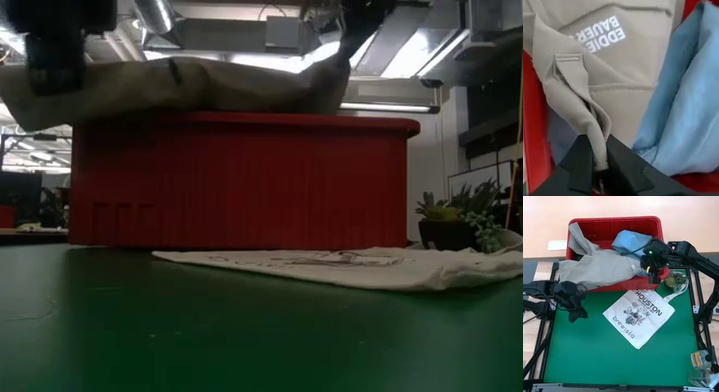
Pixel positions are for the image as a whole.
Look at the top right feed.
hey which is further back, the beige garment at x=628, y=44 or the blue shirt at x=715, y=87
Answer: blue shirt
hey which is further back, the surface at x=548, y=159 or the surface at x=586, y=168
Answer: surface at x=548, y=159
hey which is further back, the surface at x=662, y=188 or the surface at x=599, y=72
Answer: surface at x=599, y=72
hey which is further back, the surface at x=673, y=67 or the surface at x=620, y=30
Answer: surface at x=673, y=67
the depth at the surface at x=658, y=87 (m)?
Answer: 0.374
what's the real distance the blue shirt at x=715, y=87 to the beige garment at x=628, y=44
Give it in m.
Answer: 0.245
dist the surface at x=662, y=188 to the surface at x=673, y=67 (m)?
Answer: 0.337
